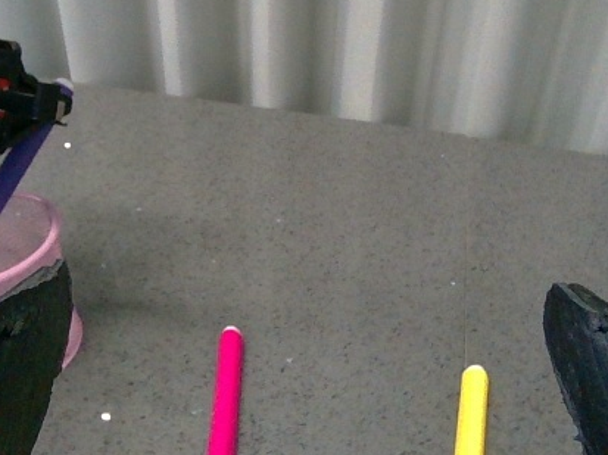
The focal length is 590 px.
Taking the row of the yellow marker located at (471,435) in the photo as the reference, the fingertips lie above it.
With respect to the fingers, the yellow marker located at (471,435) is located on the right.
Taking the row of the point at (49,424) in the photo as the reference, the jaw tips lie above it.
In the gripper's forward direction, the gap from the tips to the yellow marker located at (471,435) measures 13.2 cm.
